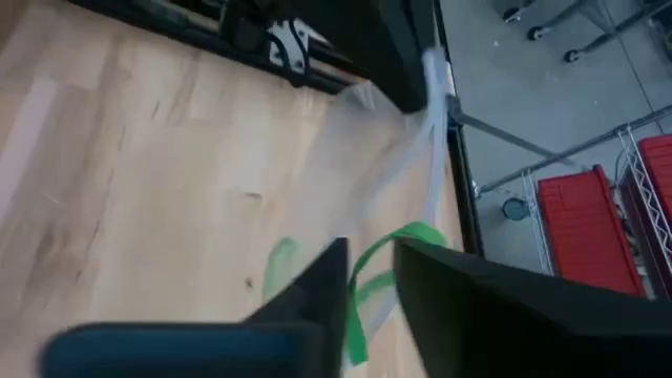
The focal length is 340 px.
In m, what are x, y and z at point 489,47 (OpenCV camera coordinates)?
(1.123, -1.058, 2.495)

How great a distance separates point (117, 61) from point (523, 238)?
6.412 feet

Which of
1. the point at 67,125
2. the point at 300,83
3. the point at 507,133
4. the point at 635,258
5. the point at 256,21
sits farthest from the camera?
the point at 507,133

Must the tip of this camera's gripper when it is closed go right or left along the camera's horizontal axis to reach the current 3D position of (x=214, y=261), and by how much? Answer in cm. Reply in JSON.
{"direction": "left", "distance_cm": 13.1}

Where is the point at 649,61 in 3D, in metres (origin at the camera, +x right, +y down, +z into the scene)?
(3.367, -1.399, 3.643)

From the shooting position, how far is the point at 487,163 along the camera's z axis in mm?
1934

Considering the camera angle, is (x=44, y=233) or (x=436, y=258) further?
(x=44, y=233)

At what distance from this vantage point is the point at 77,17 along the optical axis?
34.9cm

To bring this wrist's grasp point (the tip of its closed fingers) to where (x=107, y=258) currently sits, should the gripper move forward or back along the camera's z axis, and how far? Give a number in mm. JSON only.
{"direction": "forward", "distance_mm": 179}

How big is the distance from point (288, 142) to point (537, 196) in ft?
4.057

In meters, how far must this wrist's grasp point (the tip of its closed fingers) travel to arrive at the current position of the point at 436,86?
0.059

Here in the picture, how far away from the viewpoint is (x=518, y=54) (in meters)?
2.709

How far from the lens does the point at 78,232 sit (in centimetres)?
28.5

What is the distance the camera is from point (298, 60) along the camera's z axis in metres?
0.453

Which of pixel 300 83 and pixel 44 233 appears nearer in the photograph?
pixel 44 233

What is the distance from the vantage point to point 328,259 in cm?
8.6

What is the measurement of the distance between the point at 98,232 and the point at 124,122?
11.3 cm

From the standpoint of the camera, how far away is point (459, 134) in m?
0.581

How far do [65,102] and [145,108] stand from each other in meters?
0.066

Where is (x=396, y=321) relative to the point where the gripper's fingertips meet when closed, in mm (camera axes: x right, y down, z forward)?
(60, 140, 301)

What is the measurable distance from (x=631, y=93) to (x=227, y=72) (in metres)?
4.747

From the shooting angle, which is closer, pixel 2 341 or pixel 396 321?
pixel 2 341

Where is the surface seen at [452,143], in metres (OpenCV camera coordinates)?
(0.195, -0.081, 0.580)

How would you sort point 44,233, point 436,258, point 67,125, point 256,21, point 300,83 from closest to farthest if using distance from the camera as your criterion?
1. point 436,258
2. point 44,233
3. point 67,125
4. point 256,21
5. point 300,83

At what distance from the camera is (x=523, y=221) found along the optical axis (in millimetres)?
1869

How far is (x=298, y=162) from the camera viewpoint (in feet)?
1.379

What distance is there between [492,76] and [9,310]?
2644mm
